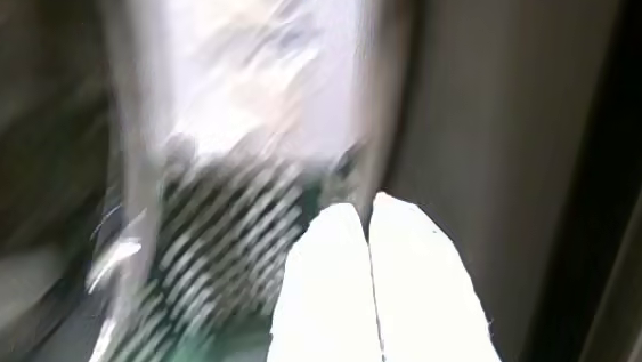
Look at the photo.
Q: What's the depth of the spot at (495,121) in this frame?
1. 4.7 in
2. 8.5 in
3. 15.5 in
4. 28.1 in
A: 2. 8.5 in
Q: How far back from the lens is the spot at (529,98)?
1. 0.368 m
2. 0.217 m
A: 2. 0.217 m
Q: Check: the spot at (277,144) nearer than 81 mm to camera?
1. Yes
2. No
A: 2. No
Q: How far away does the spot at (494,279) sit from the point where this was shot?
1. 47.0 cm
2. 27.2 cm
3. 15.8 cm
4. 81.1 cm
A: 2. 27.2 cm
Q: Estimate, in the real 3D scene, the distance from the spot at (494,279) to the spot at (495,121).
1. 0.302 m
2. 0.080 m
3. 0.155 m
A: 2. 0.080 m
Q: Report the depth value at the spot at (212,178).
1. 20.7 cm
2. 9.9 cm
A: 1. 20.7 cm
